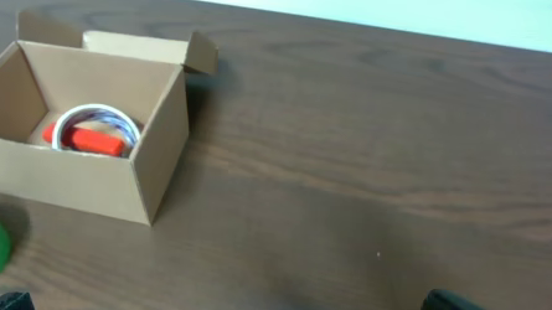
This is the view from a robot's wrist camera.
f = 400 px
Query: Could you tell me how far apart the point at (357, 287) and the point at (346, 182) really are? In centimetres, please. No need to be exact. Say it as you would aloud.
Result: twelve centimetres
Query: Report the depth value at the point at (346, 182). In centimetres, please. No need to be exact. Say it as you would aloud.
Result: forty-five centimetres
Query: For this image, determine the depth of the point at (357, 287). In centimetres, please. No need to be exact. Say it as you would aloud.
Result: thirty-seven centimetres
